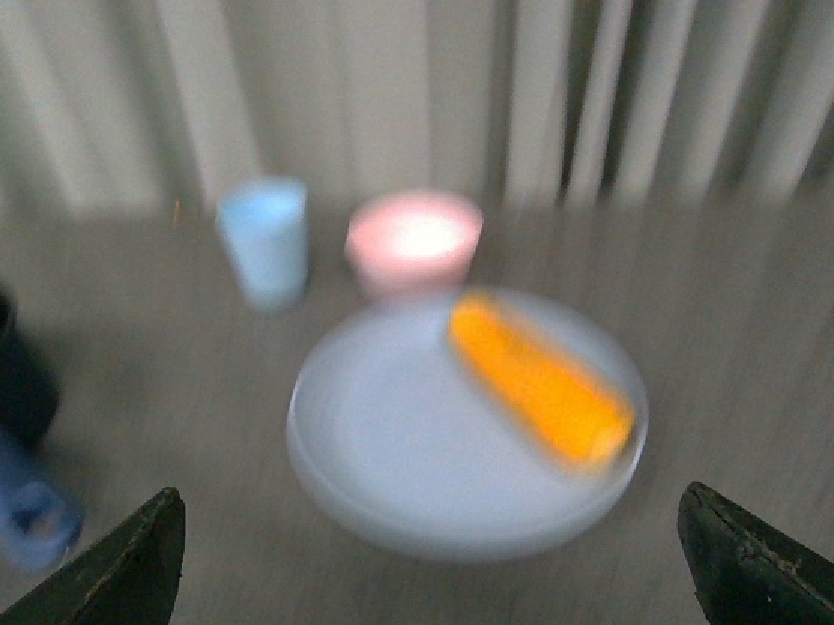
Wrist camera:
Measured from the fingertips, the plate near (401, 449) is 26.2 centimetres away.
